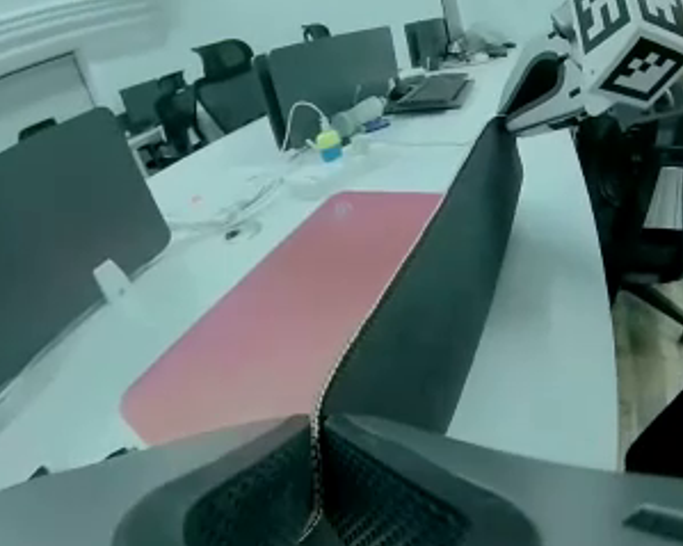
point (23, 151) distance from lens (centimetres): 30.5
point (364, 5) z distance from camera (centimetres): 219.5
point (288, 129) to point (275, 407) depth separation (centimetres): 48.7
deeper of point (608, 373) and point (238, 238): point (238, 238)
depth of point (179, 410) (centimetres): 27.4
true distance point (608, 373) to point (179, 410) (centimetres): 34.1
